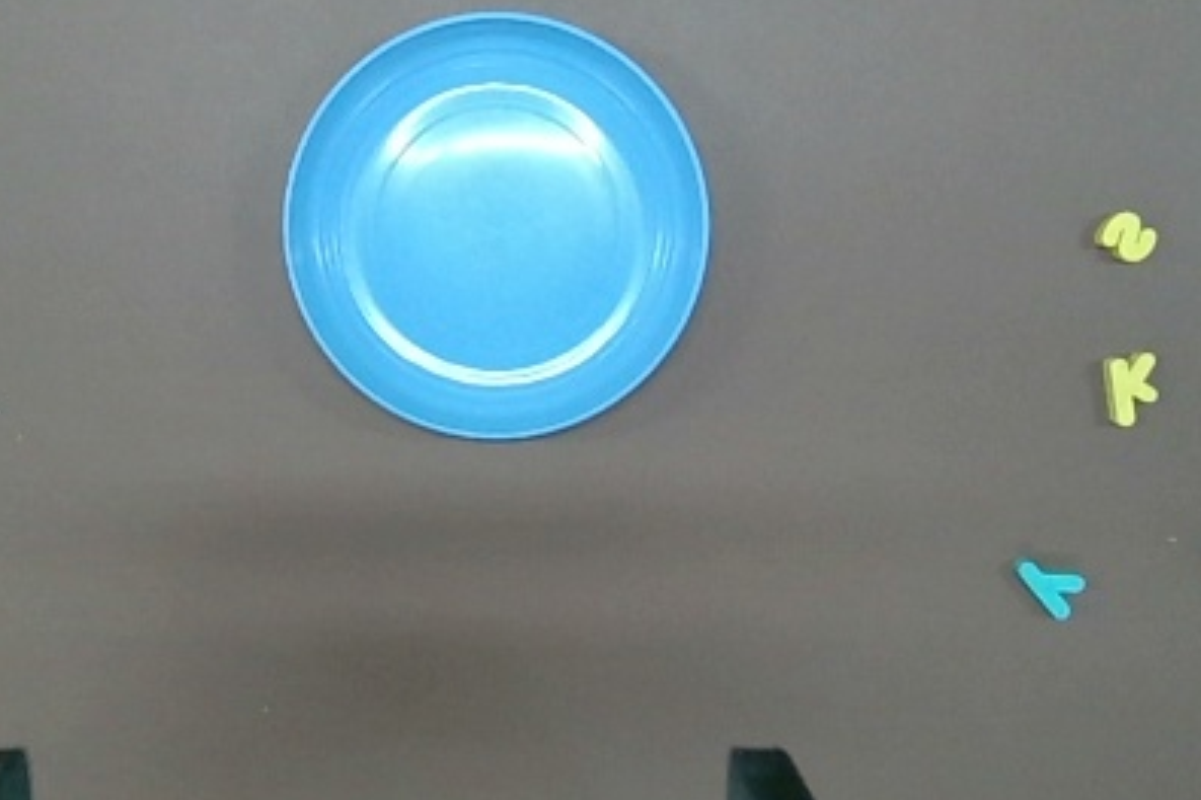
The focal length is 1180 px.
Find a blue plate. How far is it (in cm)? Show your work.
Position in the image: (497, 208)
Edge pixels: (495, 13), (495, 436)
Apparent size = 436 - 13 = 423 px
True size ≈ 19.7 cm
Distance = focal length · true size / apparent size = 1180 · 19.7 / 423 = 55.0 cm
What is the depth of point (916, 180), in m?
0.564
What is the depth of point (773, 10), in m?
0.560
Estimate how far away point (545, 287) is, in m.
0.563
